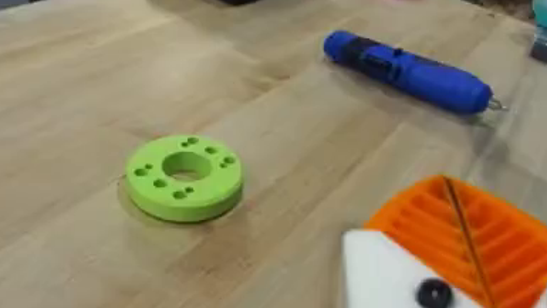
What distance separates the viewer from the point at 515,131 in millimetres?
564

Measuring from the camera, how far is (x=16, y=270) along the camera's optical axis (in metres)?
0.336

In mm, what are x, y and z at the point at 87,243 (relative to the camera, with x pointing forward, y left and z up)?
(359, 124, -61)

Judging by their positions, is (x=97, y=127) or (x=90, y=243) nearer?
(x=90, y=243)

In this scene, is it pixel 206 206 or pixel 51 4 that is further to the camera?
pixel 51 4

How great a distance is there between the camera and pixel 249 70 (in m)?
0.590

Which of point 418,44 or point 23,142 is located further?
point 418,44

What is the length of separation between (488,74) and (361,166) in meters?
0.312

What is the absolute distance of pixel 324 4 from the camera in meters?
0.791

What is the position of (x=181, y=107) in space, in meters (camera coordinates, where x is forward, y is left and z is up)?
(0.509, 0.088, 0.045)

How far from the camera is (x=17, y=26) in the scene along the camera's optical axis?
1.955 feet

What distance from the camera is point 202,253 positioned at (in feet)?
1.193

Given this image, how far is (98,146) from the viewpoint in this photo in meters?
0.444

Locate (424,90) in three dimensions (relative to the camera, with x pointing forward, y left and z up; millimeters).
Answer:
(570, -169, 72)

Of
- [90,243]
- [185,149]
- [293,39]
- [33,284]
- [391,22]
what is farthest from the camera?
[391,22]

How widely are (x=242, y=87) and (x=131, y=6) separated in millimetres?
223

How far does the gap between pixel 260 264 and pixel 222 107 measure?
0.205 metres

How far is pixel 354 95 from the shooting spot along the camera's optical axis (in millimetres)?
576

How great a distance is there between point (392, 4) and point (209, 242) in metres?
0.607

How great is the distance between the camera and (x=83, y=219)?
377 millimetres

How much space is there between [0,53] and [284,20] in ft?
1.130

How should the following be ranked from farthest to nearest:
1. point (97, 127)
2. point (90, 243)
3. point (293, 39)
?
point (293, 39) → point (97, 127) → point (90, 243)

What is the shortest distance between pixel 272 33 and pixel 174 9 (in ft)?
0.429
